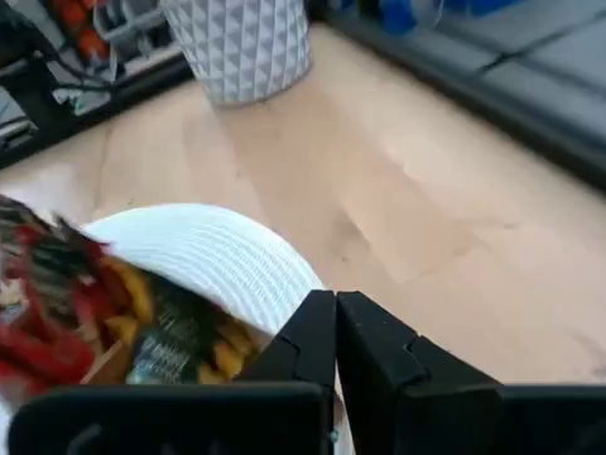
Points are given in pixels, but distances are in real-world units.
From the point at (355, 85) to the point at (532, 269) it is 267 mm.
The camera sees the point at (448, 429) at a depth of 45 mm.
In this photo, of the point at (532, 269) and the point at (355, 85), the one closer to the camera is the point at (532, 269).
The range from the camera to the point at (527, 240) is 217 mm.
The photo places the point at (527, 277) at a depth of 201 mm.
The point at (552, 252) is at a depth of 207 mm.
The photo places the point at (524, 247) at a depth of 214 mm.
